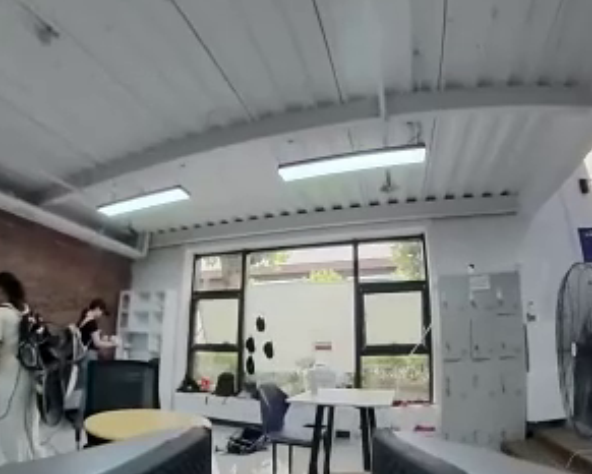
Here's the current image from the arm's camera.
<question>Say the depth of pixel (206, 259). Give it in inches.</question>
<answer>210.2</answer>
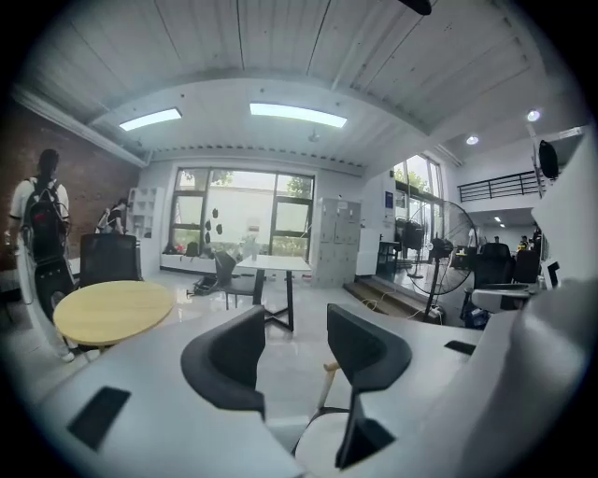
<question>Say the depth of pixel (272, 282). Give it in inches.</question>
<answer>122.0</answer>
